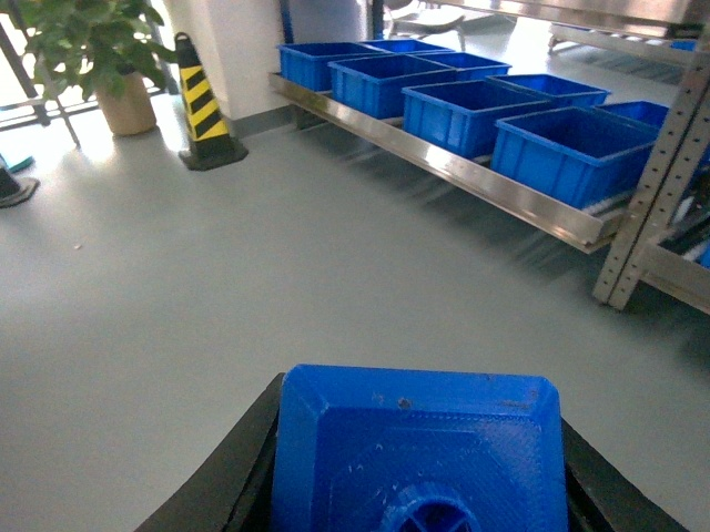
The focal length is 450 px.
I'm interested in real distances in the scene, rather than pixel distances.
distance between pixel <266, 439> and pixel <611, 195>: 61 inches.
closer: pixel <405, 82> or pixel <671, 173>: Pixel <671, 173>.
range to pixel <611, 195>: 55 inches.
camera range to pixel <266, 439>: 3 inches.
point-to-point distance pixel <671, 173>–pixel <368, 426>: 54 inches.
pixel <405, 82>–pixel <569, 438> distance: 78 inches.
